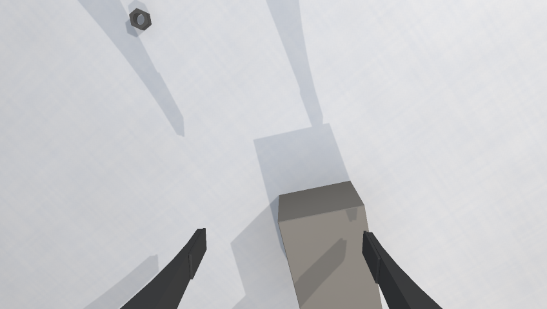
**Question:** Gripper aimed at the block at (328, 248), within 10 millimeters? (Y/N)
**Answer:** N.

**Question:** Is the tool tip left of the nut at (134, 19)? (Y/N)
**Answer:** N.

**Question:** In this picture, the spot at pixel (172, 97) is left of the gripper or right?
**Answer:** Left.

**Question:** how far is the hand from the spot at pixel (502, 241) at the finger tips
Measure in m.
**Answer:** Around 0.153 meters.

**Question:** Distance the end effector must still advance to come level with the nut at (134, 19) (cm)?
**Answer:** Around 4.1 centimeters.

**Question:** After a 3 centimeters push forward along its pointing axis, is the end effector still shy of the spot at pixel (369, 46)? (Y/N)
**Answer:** Y.

